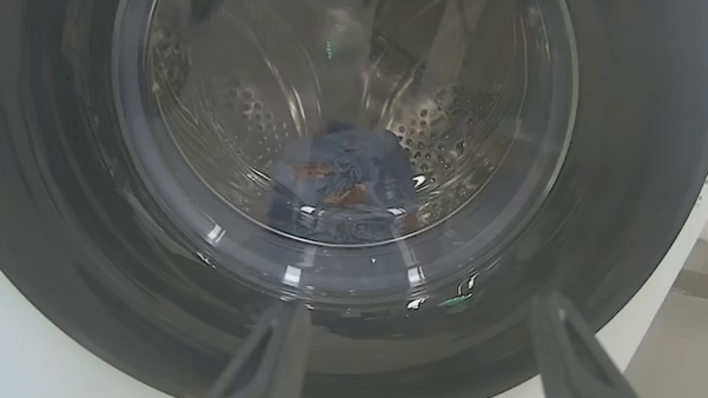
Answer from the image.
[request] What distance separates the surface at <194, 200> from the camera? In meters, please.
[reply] 0.422 m.
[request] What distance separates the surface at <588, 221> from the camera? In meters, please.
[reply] 0.388 m.
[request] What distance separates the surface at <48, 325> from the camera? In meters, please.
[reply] 0.433 m.
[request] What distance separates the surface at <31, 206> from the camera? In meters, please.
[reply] 0.364 m.
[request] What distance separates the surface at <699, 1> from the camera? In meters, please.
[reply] 0.317 m.
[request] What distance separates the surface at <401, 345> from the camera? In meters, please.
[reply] 0.421 m.
